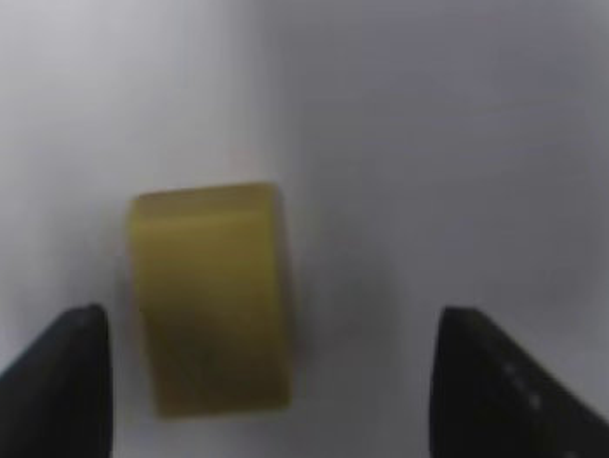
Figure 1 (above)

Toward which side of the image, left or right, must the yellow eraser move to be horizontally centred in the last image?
Right

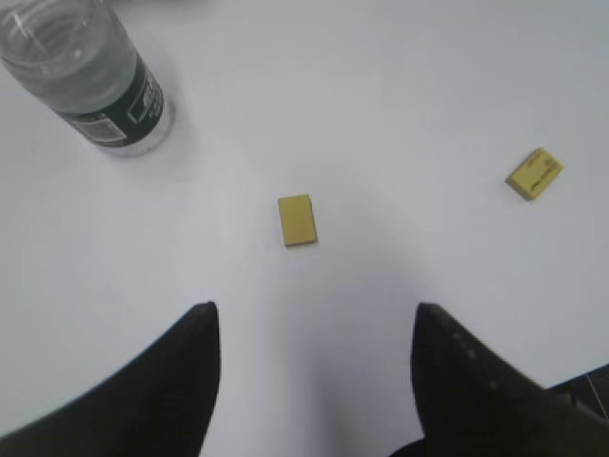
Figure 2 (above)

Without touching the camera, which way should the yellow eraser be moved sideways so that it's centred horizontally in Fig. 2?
Left

